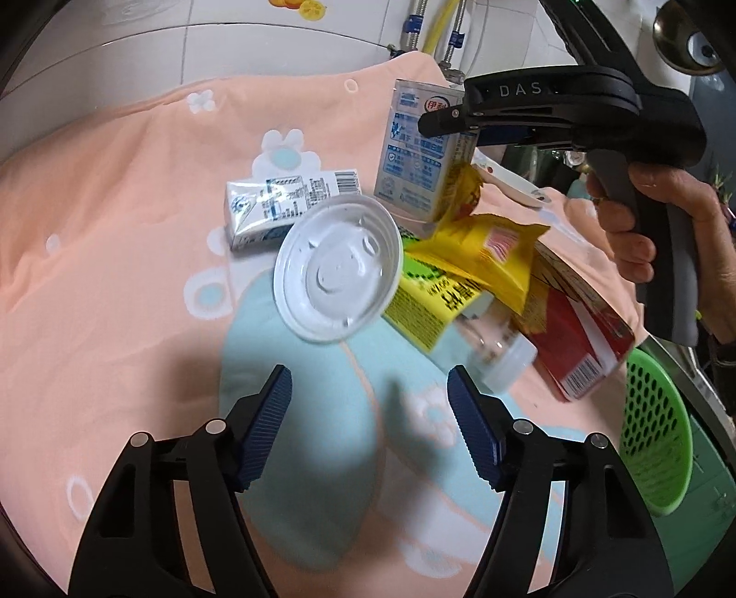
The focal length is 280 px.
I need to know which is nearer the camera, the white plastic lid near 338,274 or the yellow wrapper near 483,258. the yellow wrapper
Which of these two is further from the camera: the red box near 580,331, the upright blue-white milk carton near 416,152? the upright blue-white milk carton
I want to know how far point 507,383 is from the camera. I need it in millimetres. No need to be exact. 152mm
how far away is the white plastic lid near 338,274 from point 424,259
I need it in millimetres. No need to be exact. 56mm
